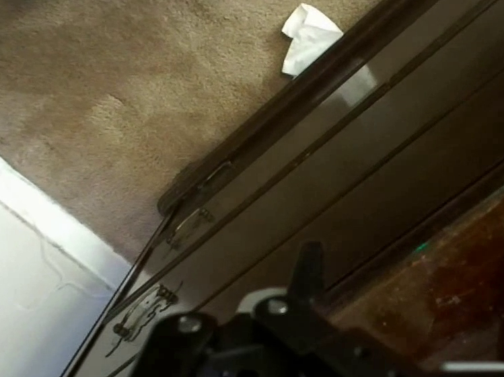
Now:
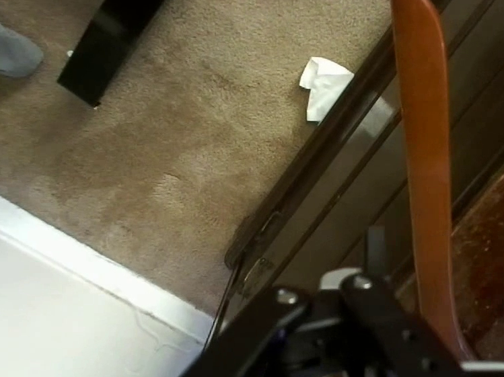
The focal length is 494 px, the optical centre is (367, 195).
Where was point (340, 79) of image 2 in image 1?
[327, 35]
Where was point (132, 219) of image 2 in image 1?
[60, 137]
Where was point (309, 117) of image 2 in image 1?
[285, 68]
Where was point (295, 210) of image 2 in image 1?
[250, 163]
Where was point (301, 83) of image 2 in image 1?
[284, 29]
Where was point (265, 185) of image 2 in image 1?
[220, 133]
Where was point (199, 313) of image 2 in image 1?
[117, 257]
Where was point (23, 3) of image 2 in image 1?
out of view
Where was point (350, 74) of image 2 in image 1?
[339, 32]
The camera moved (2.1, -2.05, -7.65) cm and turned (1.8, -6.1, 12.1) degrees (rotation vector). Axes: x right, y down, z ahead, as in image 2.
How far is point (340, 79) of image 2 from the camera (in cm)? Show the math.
In image 1: (327, 35)
Lens distortion: small
Without the rotation = (327, 35) rotated by (-1.8, 6.1, -12.1) degrees = (349, 59)
Parallax in y = 59 - 79 = -20 px
Pixels from centre = 59 - 195 = -136 px
Depth = (focal length * move down - pixels from centre * move ahead) / parallax = (494 * (-2.05) - (-136) * (-7.65)) / (-20) = (-1012.7 - 1040.4) / (-20) = -2053.1 / (-20) = 102.7 cm
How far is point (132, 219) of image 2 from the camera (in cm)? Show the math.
In image 1: (60, 137)
Lens distortion: small
Without the rotation = (60, 137) rotated by (-1.8, 6.1, -12.1) degrees = (125, 212)
Parallax in x = 125 - 132 = -7 px, too small to triangulate
Depth by eye: about 114.0 cm
